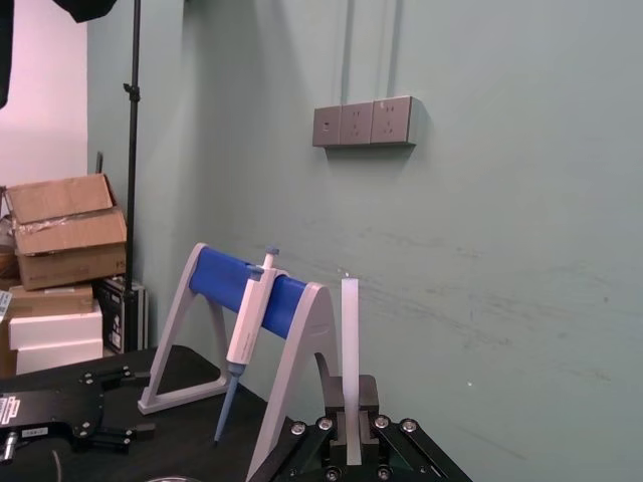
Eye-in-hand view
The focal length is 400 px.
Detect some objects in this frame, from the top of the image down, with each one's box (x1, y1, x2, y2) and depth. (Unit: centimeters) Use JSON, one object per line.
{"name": "grey wall socket", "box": [312, 95, 421, 148], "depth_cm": 76.4}
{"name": "brown cardboard box", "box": [5, 175, 127, 290], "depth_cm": 163.6}
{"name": "white and blue rack", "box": [138, 244, 339, 479], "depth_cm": 44.8}
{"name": "white pipette", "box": [214, 247, 282, 446], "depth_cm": 48.0}
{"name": "black box", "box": [93, 276, 149, 353], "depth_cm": 166.6}
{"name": "brown cardboard box", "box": [7, 284, 93, 317], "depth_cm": 161.6}
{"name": "white box", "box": [9, 301, 102, 349], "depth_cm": 151.3}
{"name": "brown cardboard box", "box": [0, 317, 17, 379], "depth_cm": 155.4}
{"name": "white box", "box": [16, 338, 102, 375], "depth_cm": 153.8}

